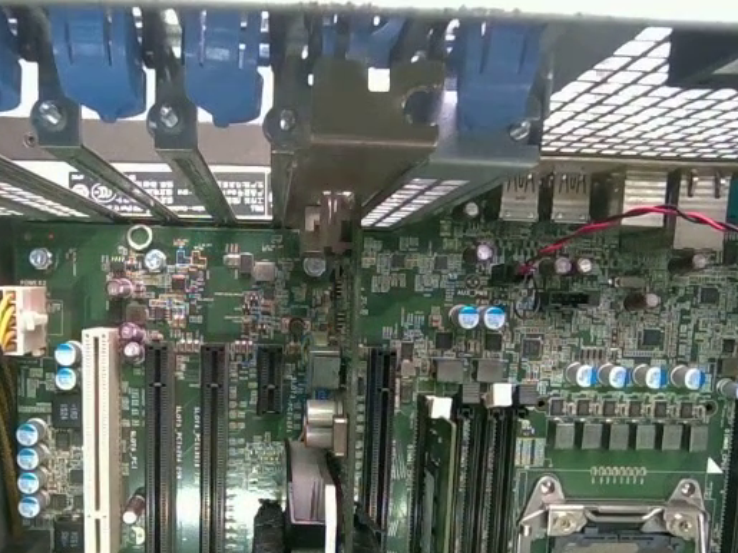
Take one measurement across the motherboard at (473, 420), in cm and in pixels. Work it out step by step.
Actual size ≈ 27.4 cm
Edge pixels: (19, 373), (730, 448)
Apparent size = √((730 - 19)² + (448 - 373)²) = 715 px
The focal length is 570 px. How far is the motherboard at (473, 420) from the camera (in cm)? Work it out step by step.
Distance from the camera = focal length × actual size / apparent size = 570 × 27.4 / 715 = 21.8 cm
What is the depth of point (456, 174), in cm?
10.7
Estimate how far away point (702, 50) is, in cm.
7.4
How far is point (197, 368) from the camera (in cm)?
21.0
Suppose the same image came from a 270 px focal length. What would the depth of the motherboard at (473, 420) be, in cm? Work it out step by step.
Distance from the camera = focal length × actual size / apparent size = 270 × 27.4 / 715 = 10.3 cm
